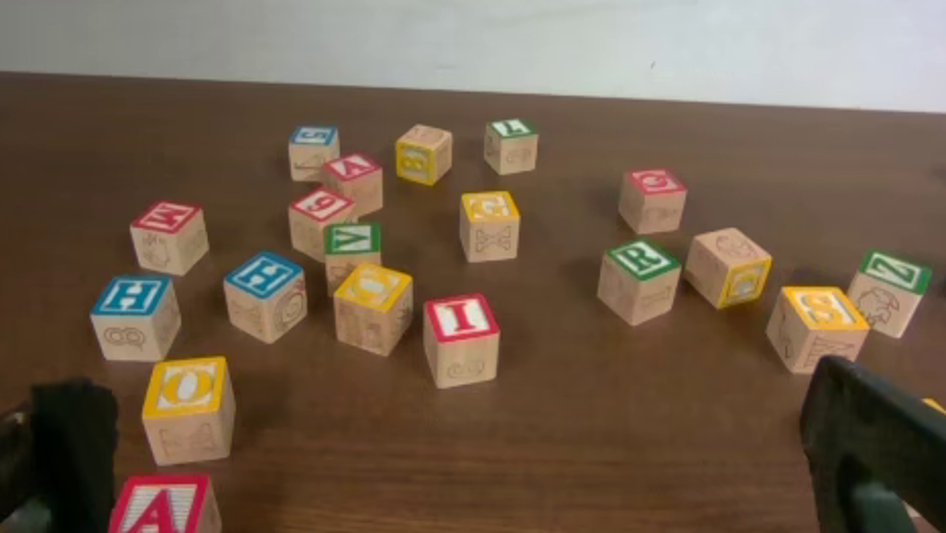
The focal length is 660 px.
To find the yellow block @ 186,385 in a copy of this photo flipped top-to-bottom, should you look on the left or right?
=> left
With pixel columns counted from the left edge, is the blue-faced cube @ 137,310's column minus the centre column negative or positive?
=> negative
